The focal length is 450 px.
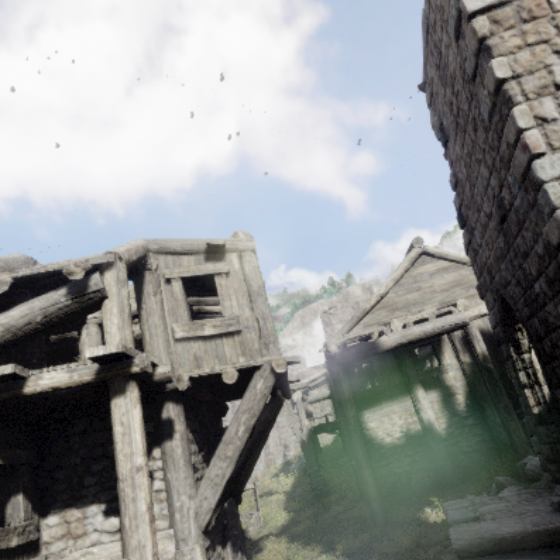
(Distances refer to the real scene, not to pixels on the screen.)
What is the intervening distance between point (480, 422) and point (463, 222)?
8.15 meters

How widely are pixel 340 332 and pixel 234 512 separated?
308 inches

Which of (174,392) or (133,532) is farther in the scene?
(174,392)

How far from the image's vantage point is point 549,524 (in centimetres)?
644

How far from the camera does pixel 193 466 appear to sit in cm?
895

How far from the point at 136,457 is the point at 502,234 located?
7221 millimetres

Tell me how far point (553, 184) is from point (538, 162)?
36 cm

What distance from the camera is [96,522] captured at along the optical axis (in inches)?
307

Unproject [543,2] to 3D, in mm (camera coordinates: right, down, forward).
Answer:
(3811, -3981, 6672)

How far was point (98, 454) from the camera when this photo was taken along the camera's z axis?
26.9 ft

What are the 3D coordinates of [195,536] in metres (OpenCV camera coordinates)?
(-1.47, 4.49, 7.66)

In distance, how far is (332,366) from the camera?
16555mm

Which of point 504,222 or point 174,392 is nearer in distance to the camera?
point 504,222

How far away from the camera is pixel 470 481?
13876 mm

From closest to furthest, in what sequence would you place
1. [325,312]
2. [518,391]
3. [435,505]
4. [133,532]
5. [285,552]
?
[133,532] < [518,391] < [435,505] < [285,552] < [325,312]

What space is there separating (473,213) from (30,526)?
34.2 ft

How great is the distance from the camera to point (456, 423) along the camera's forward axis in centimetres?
1546

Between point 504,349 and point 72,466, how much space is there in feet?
31.4

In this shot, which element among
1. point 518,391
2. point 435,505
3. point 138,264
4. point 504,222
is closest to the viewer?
point 504,222

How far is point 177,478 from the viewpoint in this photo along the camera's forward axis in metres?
7.96

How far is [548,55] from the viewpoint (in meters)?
6.40

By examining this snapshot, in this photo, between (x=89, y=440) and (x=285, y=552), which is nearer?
(x=89, y=440)

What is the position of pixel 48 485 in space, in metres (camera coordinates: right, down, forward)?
(-4.15, 3.72, 7.98)
